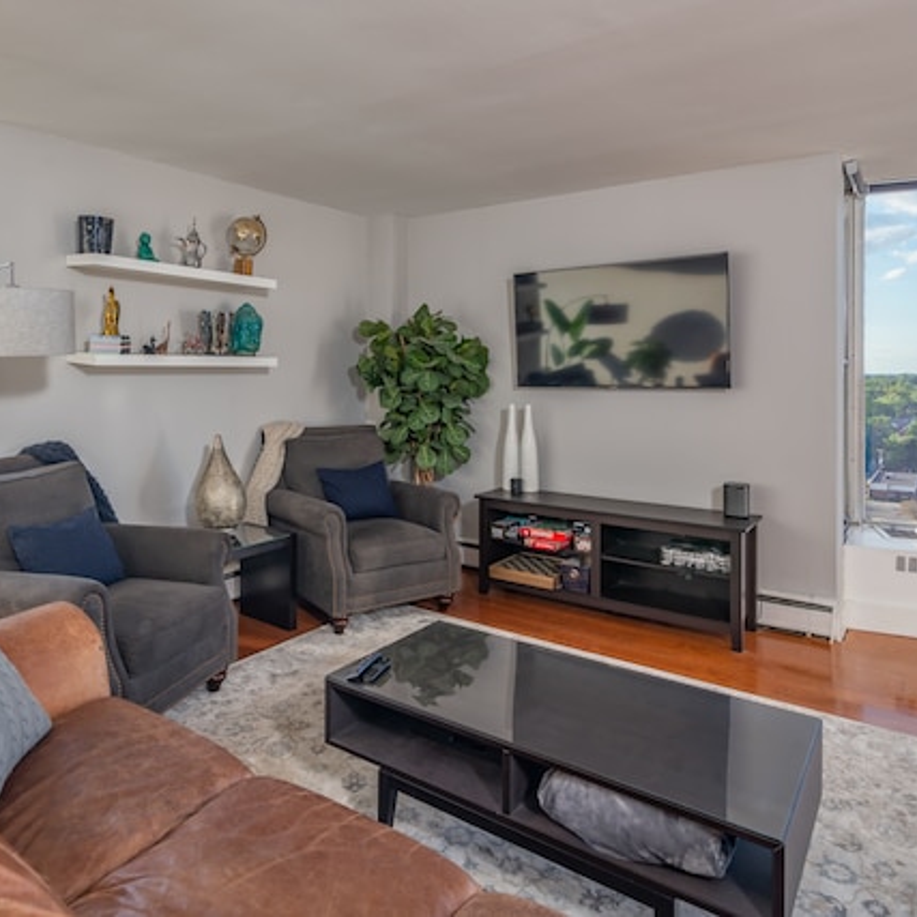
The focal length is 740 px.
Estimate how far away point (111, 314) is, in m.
3.688
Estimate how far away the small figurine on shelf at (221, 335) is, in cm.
423.0
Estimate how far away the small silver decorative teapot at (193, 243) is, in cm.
399.6
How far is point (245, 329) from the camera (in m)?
4.266
